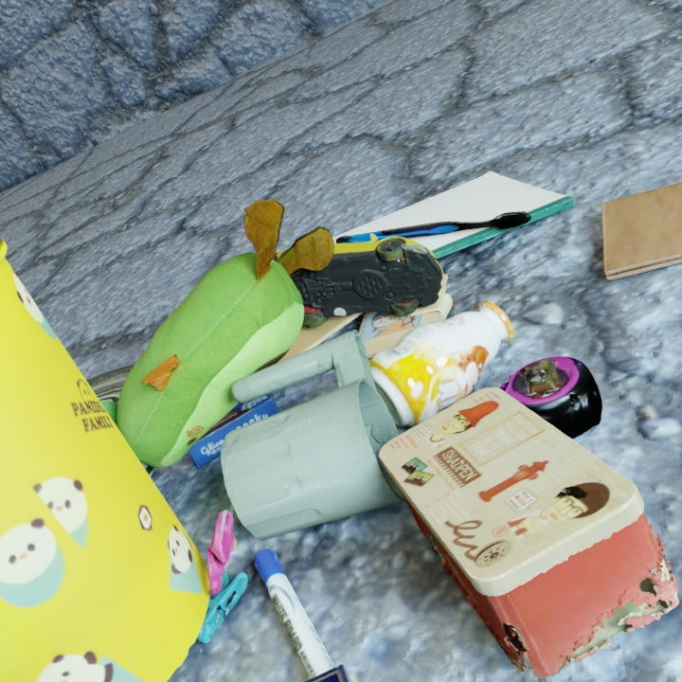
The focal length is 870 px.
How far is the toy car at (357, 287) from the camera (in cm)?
74.6
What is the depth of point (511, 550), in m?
0.42
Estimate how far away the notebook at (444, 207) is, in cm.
86.0
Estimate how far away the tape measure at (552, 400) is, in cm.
55.2
